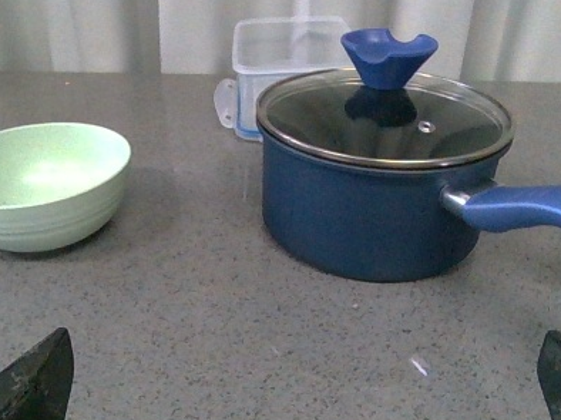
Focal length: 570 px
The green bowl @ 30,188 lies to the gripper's left.
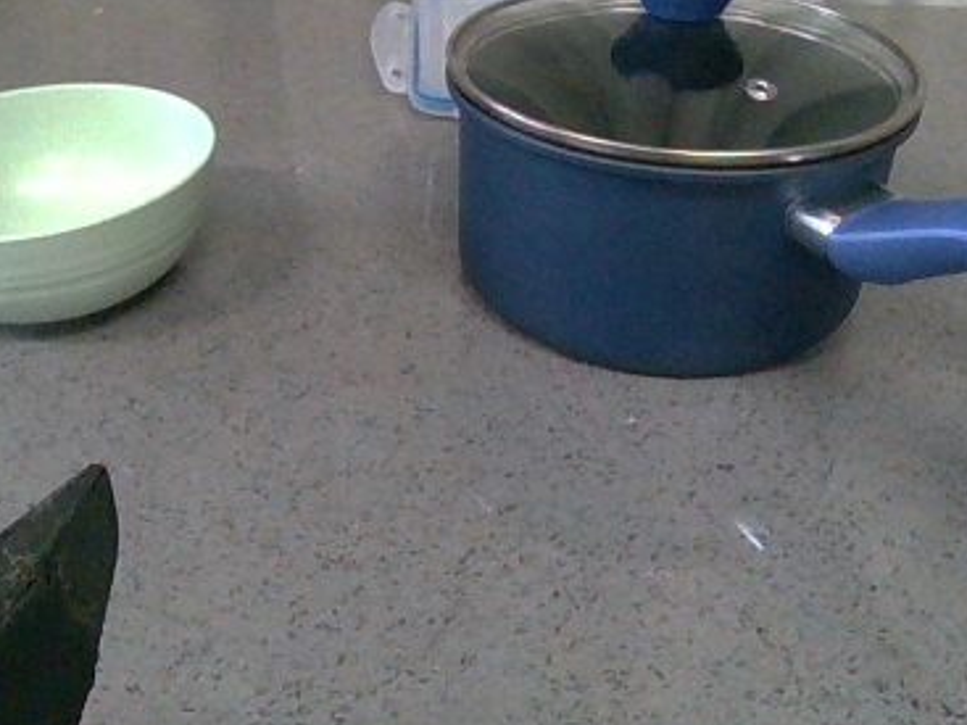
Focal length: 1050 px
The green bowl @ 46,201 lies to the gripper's left.
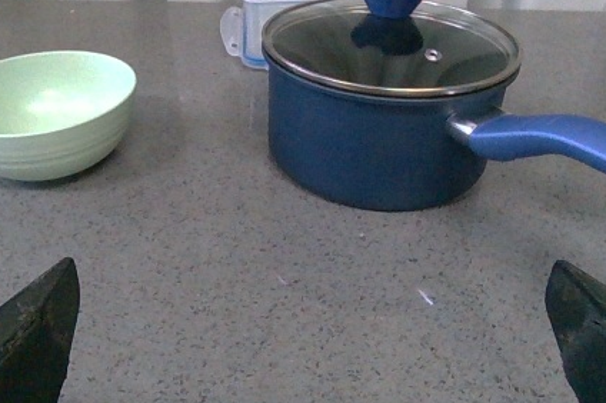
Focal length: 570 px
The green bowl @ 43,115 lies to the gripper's left.
